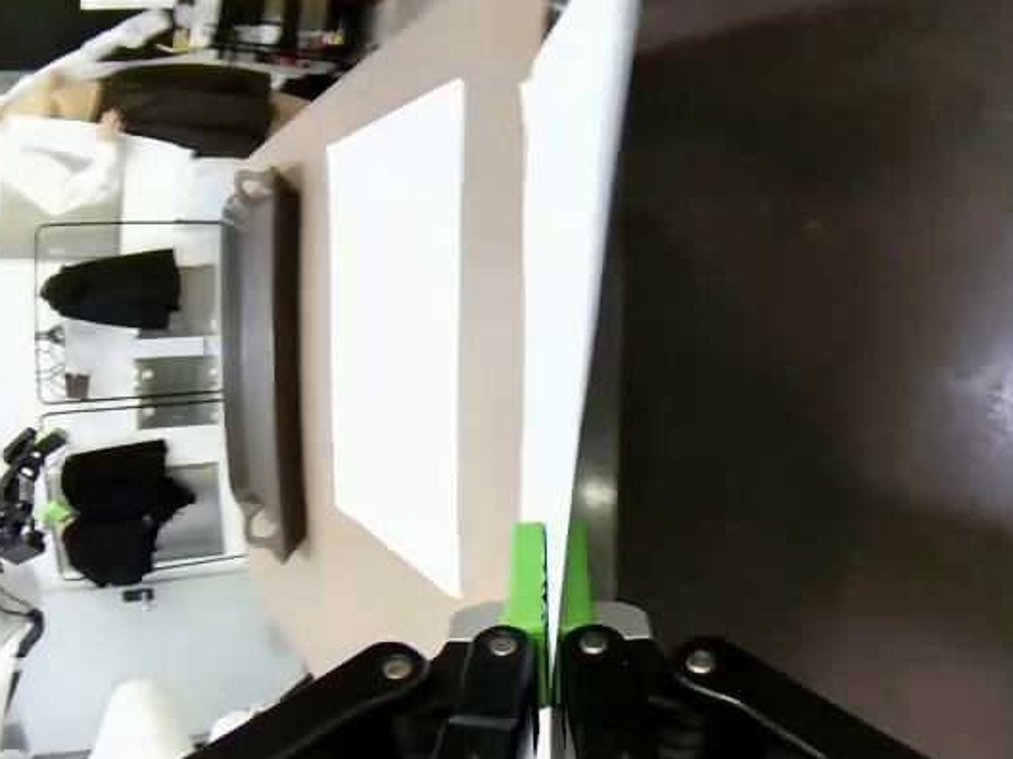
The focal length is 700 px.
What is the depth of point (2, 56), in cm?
337.3
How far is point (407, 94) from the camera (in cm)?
42.1
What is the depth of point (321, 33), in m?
2.739
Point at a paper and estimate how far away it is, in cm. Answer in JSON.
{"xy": [398, 171], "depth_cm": 43.3}
